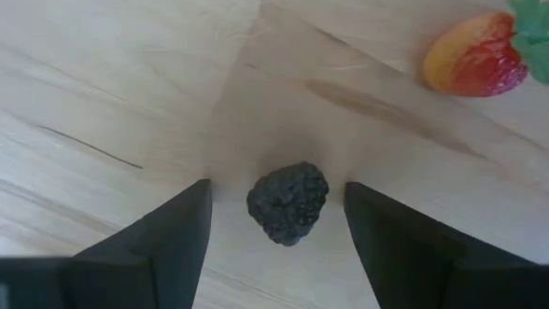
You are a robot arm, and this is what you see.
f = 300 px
- In the hand cam, gripper up or down to aim squarely at the small strawberry?
= up
- How far is the small strawberry displaced sideways from the gripper fingers in cm? No need to be exact. Number only. Positive means left.
= -5
